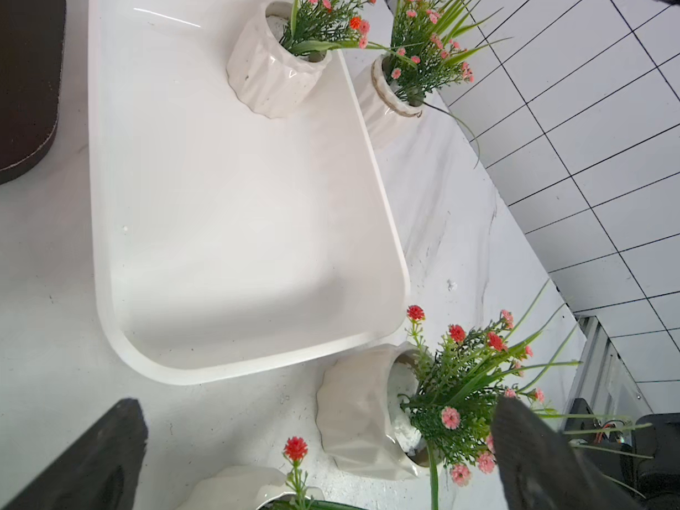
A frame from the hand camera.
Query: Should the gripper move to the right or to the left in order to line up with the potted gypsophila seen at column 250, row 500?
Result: Left
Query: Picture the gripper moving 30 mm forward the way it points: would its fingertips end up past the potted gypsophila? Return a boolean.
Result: False
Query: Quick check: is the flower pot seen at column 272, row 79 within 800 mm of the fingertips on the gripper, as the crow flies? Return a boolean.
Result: True
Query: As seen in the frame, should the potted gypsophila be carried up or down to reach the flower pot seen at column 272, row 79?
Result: Up
